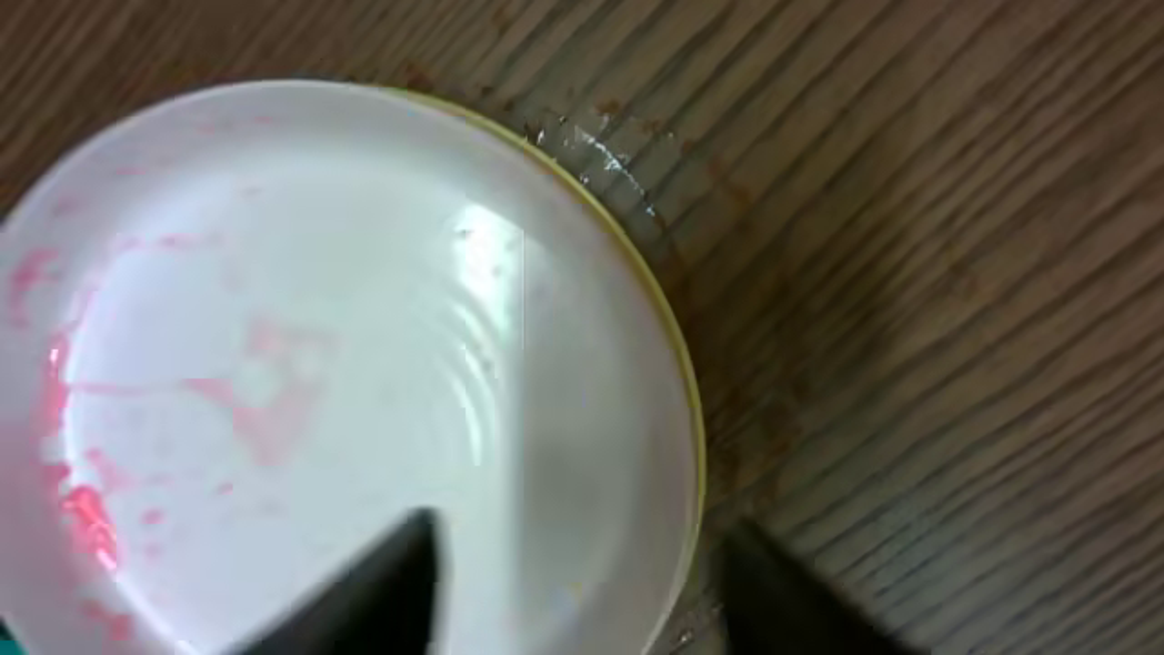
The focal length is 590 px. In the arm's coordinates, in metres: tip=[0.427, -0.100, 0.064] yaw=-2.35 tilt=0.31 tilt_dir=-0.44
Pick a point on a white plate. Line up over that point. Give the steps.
White plate: at (337, 326)
Spot straight below the gripper: (601, 426)
Error right in the picture: about -0.072 m
Error up in the picture: about 0.024 m
Picture right, in the arm's axes = (cos(yaw), sin(yaw)) = (cos(-2.35), sin(-2.35)) = (-0.703, -0.711)
Picture up, in the arm's axes = (-sin(yaw), cos(yaw)) = (0.711, -0.703)
Move = error right * picture right + error up * picture up = -0.072 * (-0.703, -0.711) + 0.024 * (0.711, -0.703) = (0.068, 0.034) m
New position = tip + move = (0.427, -0.100) + (0.068, 0.034) = (0.495, -0.066) m
Length of the move = sqrt(0.068^2 + 0.034^2) = 0.076 m
Lined up before moving (within 0.02 m)? 0.076 >= 0.02, so no
